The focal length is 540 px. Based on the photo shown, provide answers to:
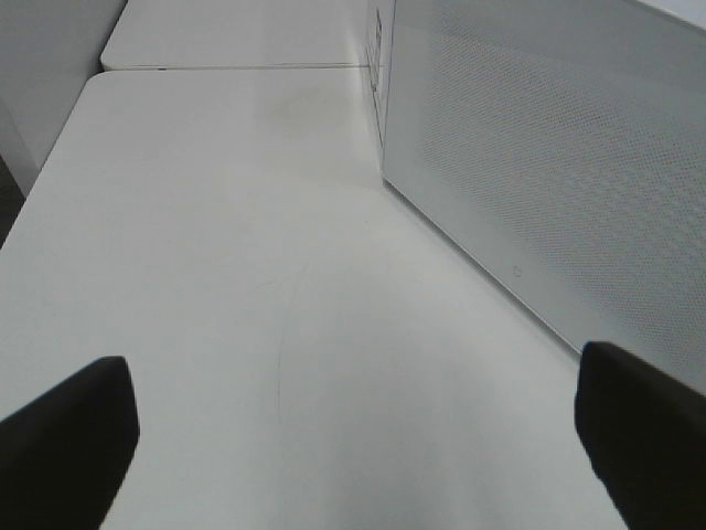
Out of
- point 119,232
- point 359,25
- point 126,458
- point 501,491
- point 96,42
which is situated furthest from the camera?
point 359,25

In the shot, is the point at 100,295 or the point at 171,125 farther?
the point at 171,125

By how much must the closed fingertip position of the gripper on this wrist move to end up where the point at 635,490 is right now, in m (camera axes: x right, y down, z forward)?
(0.052, 0.014, -0.021)

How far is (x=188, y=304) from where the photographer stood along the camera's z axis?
44.9 centimetres

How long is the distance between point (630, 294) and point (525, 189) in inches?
3.84

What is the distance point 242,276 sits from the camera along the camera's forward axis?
47.0 centimetres

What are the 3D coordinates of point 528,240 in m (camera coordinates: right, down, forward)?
(0.133, -0.001, 0.409)

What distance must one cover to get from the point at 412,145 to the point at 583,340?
8.38 inches

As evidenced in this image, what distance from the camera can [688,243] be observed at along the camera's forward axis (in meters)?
0.302

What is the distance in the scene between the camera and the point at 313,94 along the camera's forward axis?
0.666 m

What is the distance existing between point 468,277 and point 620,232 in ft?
0.503

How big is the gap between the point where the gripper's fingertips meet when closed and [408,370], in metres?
0.298

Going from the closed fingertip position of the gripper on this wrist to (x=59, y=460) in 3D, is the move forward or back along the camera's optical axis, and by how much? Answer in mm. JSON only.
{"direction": "back", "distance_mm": 29}

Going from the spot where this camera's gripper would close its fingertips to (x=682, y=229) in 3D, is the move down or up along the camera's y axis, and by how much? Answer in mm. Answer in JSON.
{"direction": "up", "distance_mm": 38}

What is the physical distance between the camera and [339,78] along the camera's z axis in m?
0.690

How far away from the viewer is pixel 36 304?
44.9 cm

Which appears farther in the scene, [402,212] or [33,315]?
[402,212]

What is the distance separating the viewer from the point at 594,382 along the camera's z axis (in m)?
0.113

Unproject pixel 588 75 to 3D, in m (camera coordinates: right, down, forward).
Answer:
(0.136, -0.095, 0.315)

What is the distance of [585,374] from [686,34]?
0.224m

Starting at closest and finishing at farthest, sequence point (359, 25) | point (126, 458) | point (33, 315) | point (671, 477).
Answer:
point (671, 477), point (126, 458), point (33, 315), point (359, 25)

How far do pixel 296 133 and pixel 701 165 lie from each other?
1.375 feet

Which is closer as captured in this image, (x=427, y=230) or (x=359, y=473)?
(x=359, y=473)

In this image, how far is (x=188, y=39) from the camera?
0.753 meters

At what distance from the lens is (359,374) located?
0.406 meters

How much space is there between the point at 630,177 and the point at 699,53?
0.077m

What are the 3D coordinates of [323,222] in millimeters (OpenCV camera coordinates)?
(-26, -18, 516)
